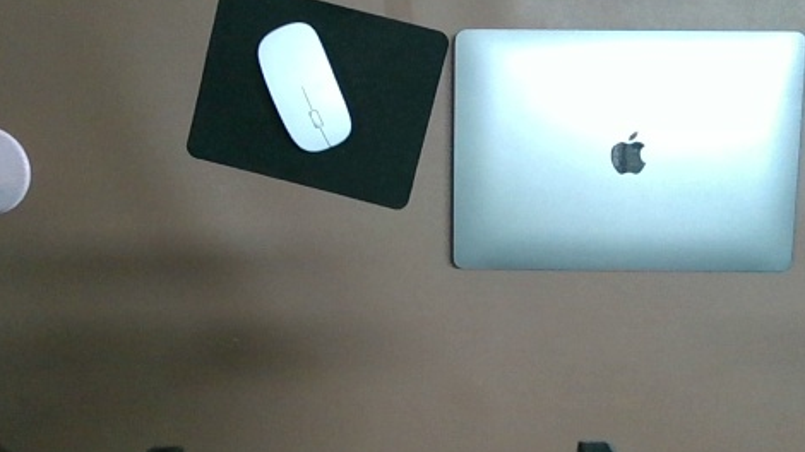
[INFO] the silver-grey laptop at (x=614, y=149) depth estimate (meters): 0.581
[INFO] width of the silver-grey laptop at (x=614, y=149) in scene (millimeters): 209
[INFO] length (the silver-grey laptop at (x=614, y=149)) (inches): 11.8
